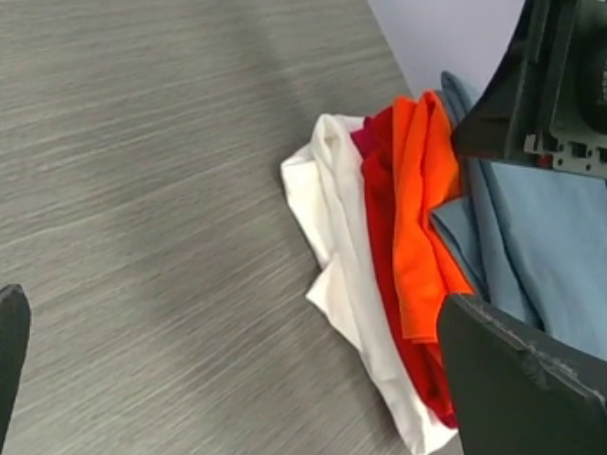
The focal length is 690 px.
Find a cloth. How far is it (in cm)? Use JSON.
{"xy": [325, 192], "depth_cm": 45.8}
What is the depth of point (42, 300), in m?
0.327
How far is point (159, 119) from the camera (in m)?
0.410
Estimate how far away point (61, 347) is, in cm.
32.5
